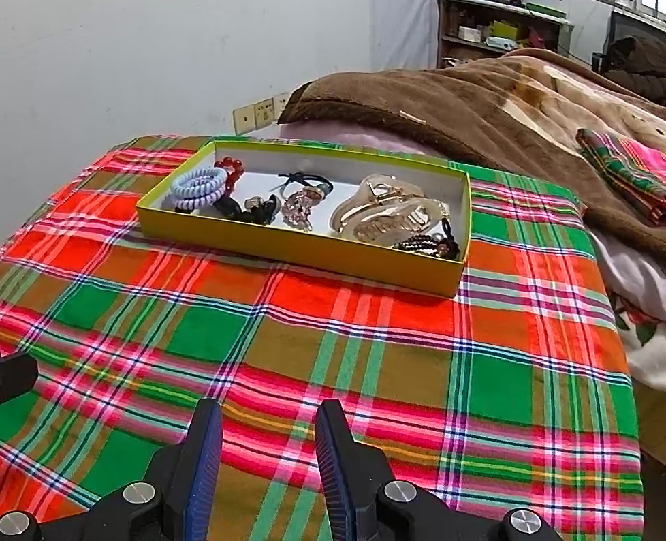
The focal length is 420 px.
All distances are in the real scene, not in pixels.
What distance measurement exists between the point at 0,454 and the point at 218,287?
7.73 inches

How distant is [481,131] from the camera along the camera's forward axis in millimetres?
596

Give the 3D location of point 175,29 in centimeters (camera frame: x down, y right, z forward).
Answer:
(-66.6, -39.4, 94.4)

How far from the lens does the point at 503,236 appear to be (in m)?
0.366

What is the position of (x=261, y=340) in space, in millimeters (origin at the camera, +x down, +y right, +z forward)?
(45, -45, 264)

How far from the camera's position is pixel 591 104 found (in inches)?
34.32

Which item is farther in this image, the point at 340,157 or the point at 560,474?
the point at 340,157

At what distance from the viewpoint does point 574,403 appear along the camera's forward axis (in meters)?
0.228

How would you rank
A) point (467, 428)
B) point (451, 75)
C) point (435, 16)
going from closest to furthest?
1. point (467, 428)
2. point (451, 75)
3. point (435, 16)

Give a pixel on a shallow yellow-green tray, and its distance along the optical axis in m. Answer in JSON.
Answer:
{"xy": [296, 254], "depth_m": 0.315}

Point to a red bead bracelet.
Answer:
[231,165]

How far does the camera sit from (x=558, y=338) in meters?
0.268

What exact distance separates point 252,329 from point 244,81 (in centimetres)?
116.3

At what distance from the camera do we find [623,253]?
451 mm

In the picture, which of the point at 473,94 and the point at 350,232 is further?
the point at 473,94

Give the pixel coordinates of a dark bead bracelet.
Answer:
(429, 244)

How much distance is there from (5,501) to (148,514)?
0.630 feet

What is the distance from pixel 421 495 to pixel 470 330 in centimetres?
21.1

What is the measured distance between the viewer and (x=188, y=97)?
1079 millimetres

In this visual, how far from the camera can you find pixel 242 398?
9.03 inches
